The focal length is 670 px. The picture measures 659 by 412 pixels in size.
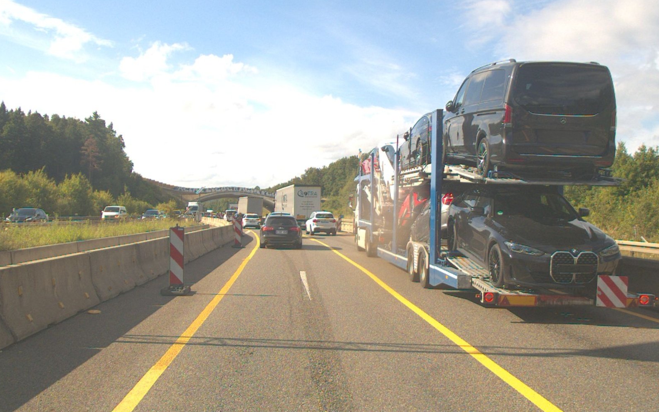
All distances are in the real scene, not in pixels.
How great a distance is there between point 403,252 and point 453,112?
5024 millimetres

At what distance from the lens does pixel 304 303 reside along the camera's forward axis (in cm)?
1135

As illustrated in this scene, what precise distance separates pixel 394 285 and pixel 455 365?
7840 millimetres

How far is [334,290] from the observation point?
13574 millimetres

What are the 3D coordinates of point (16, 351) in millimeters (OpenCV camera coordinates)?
(-3417, 1519, 7254)

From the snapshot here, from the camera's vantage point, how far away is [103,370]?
21.3ft

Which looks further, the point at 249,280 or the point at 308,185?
the point at 308,185

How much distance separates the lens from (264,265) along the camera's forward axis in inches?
774

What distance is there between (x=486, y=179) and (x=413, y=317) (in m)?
2.37

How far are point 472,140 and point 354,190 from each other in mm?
16237

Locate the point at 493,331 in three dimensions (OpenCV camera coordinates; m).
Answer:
(2.18, 1.60, 9.01)

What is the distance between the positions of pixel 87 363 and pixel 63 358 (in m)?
0.41

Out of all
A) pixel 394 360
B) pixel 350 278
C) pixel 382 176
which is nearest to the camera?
pixel 394 360

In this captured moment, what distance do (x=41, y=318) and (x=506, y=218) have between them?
7.01m

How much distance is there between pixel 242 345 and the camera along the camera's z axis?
7674mm

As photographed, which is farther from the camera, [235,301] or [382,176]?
[382,176]

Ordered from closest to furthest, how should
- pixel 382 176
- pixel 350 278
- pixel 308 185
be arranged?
pixel 350 278 → pixel 382 176 → pixel 308 185

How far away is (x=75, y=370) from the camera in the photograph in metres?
6.44

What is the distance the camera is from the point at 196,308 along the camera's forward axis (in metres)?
10.7

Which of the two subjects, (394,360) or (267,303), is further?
(267,303)

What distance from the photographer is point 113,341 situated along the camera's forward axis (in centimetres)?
784

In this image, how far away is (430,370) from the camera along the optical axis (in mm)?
6697

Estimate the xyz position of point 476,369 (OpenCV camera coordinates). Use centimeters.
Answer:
(148, 157, 679)
